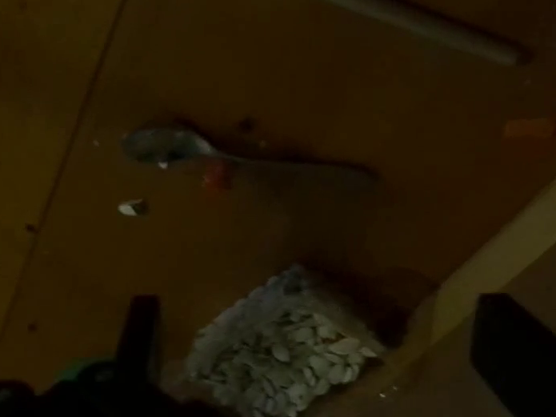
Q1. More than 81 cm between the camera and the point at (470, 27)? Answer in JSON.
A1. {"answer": false}

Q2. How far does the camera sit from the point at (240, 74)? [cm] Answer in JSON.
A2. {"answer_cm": 38.0}

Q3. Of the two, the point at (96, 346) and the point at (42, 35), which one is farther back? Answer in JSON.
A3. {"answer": "point at (96, 346)"}

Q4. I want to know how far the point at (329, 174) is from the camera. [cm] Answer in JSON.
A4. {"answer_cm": 42.8}

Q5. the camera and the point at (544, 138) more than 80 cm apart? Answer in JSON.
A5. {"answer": false}

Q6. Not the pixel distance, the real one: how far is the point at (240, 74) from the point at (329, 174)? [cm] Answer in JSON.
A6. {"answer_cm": 9.8}

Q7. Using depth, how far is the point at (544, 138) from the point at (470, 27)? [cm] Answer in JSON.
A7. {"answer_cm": 9.8}

